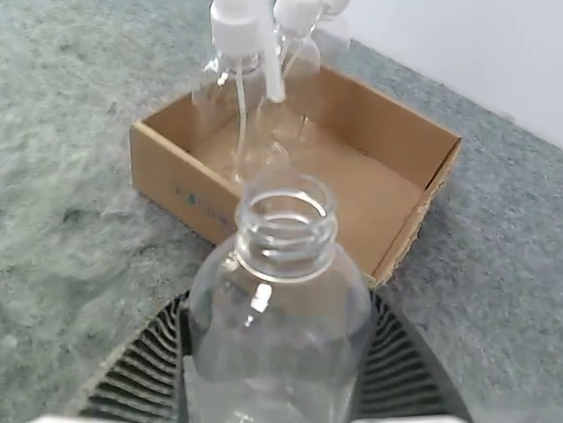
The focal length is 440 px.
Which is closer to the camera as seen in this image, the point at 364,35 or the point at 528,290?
the point at 528,290

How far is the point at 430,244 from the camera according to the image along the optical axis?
0.286m

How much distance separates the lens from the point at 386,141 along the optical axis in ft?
1.048

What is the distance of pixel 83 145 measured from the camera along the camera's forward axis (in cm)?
28.5

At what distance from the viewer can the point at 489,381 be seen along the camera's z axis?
0.237m

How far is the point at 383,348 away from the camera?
0.337 ft

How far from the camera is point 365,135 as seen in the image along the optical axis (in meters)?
0.325

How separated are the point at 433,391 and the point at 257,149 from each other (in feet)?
0.768

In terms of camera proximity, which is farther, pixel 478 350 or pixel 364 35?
pixel 364 35

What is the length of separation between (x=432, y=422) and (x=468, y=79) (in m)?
0.382

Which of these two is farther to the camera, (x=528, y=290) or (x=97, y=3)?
(x=97, y=3)

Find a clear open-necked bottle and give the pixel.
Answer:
[280,294]

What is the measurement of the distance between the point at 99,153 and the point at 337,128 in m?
0.169

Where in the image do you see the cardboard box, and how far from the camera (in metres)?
(399, 146), 0.316 metres

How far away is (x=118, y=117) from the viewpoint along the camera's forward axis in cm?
30.8

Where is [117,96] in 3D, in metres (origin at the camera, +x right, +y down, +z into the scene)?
(-0.119, -0.083, 0.320)

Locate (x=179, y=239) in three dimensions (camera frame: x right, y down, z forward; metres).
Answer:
(-0.058, 0.016, 0.255)

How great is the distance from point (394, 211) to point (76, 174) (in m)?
0.205

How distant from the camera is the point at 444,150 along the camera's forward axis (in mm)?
299
